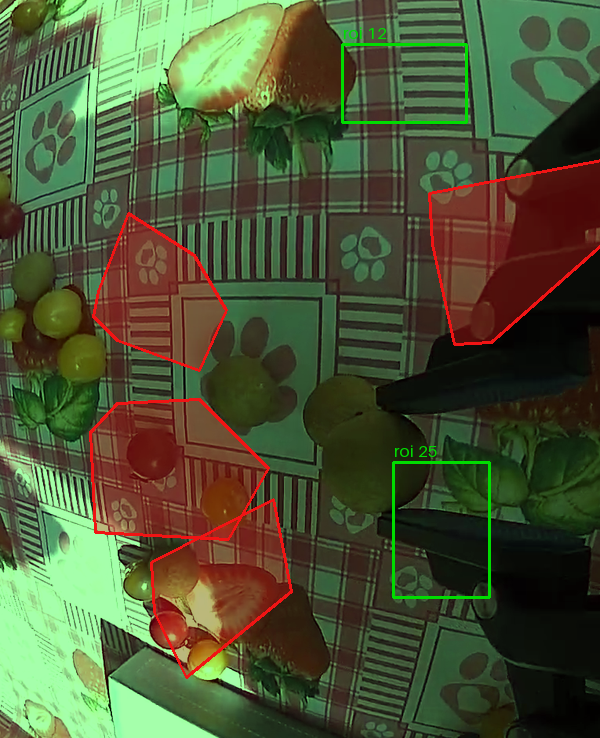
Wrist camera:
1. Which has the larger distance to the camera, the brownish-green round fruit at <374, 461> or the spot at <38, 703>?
The spot at <38, 703>
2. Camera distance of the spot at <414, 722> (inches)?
7.2 inches
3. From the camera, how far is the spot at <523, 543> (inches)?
2.8 inches
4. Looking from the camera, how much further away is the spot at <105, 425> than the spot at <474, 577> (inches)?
5.7 inches
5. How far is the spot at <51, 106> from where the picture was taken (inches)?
8.5 inches
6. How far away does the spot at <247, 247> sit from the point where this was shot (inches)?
7.3 inches
